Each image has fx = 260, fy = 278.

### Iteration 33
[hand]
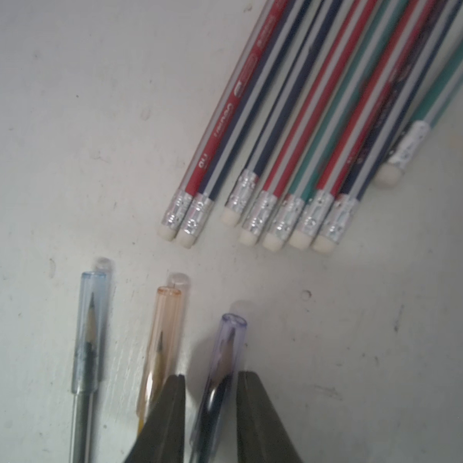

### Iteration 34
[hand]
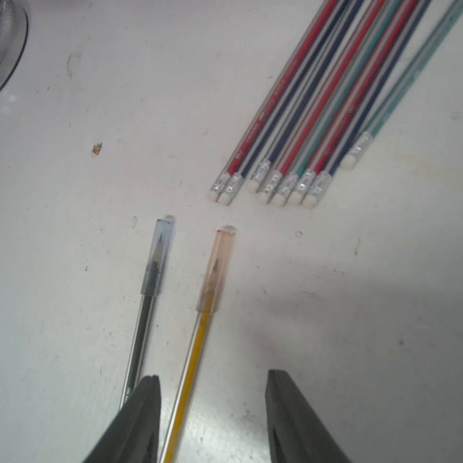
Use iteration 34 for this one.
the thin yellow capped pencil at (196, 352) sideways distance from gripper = Left: 0.2 cm.
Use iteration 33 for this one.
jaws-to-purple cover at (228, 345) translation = Right: 1.1 cm, then up: 1.2 cm, then forward: 0.8 cm.
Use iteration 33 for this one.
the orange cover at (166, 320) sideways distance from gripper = Left: 1.4 cm.
